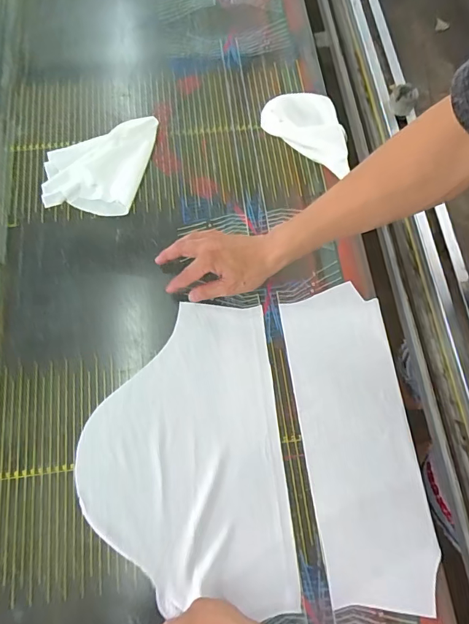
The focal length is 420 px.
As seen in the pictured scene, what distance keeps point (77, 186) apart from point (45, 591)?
0.540 m

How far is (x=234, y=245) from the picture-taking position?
0.525 m

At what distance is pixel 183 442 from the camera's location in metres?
0.538

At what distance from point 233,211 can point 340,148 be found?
20.2 cm

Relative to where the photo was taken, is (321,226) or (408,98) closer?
(321,226)

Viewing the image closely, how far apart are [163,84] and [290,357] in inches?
20.54

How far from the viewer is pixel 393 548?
0.496m

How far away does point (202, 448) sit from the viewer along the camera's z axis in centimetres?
53.6

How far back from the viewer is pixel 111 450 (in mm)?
532

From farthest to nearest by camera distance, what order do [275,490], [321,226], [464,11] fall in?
[464,11], [275,490], [321,226]

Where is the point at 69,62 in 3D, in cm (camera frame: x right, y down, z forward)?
(-29.5, -44.6, 75.2)

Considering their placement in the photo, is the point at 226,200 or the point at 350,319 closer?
the point at 350,319

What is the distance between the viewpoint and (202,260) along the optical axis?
53.3 centimetres

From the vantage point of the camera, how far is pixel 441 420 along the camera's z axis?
553 mm

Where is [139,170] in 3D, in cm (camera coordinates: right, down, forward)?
(-14.9, -22.3, 66.0)

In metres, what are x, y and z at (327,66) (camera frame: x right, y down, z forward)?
(0.175, -0.462, 0.792)

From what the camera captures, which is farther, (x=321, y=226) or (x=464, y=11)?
(x=464, y=11)

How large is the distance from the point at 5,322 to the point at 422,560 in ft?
2.039

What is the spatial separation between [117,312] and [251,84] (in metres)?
0.462

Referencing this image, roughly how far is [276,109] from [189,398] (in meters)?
0.473

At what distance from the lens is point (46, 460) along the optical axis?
0.536 metres

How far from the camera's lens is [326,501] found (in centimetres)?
50.7

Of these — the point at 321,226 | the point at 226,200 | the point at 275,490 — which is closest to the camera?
the point at 321,226
